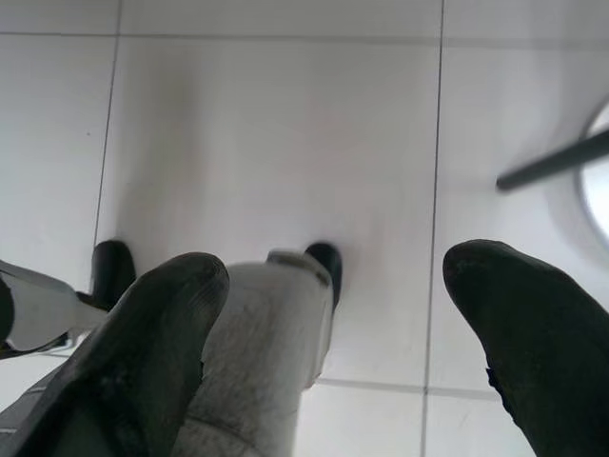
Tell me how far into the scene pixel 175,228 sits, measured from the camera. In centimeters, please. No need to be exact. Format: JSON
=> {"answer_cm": 61}
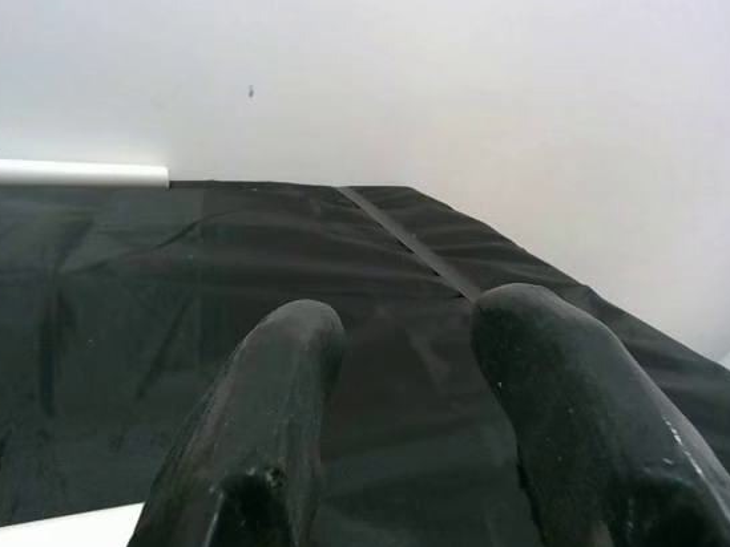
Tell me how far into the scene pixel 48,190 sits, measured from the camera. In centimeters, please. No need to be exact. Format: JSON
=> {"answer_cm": 50}
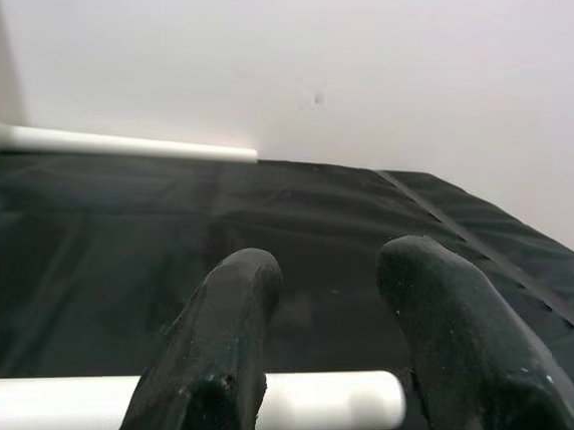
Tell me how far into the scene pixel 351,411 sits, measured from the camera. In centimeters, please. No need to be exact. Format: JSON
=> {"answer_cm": 15}
